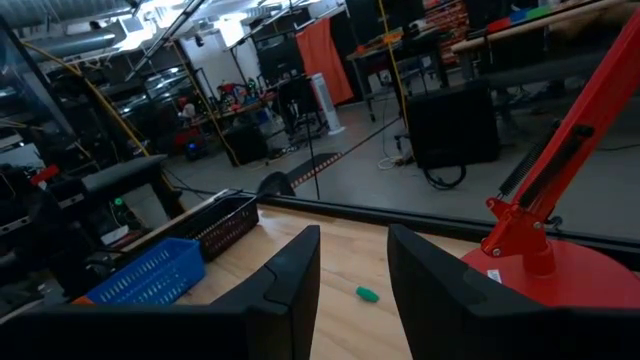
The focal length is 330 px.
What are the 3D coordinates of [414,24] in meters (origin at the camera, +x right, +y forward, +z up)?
(0.749, 2.667, 1.296)

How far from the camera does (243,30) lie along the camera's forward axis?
5.15m

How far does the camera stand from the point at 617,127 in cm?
218.0

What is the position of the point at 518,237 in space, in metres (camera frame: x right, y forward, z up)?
(0.154, 0.255, -0.045)

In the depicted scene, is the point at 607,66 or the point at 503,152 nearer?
the point at 607,66

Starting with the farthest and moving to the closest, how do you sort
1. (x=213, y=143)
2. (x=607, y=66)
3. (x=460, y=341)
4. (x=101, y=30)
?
(x=213, y=143)
(x=101, y=30)
(x=607, y=66)
(x=460, y=341)

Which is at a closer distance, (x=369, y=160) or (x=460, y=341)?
(x=460, y=341)

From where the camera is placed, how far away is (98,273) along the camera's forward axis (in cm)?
63.2

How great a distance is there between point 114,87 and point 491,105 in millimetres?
4904

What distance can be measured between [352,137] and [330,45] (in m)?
1.89

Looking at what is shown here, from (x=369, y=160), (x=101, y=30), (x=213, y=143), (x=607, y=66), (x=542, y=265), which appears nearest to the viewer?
(x=607, y=66)

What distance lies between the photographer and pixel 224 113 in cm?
500.3

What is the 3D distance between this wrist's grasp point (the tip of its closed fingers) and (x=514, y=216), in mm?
195

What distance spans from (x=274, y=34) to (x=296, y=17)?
1.783ft

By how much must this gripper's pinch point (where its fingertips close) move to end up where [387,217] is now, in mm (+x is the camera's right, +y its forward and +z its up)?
(81, 360, -34)

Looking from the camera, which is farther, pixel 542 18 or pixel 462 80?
pixel 462 80

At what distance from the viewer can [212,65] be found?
5094 mm

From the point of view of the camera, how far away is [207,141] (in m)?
5.39

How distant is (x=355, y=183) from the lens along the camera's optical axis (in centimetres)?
287.9

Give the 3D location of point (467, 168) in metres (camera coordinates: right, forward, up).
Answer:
(1.065, 2.399, 0.094)

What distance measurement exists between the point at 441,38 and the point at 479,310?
3251 mm

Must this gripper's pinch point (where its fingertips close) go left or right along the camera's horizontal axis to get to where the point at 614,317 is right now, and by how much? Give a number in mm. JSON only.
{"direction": "right", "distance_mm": 21}

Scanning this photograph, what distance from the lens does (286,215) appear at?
0.64 meters

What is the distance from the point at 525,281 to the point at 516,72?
99.12 inches

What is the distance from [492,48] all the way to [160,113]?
4599 mm

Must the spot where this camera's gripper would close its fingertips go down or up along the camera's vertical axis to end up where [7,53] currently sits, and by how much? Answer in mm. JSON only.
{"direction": "up", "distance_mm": 487}

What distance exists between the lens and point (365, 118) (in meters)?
4.88
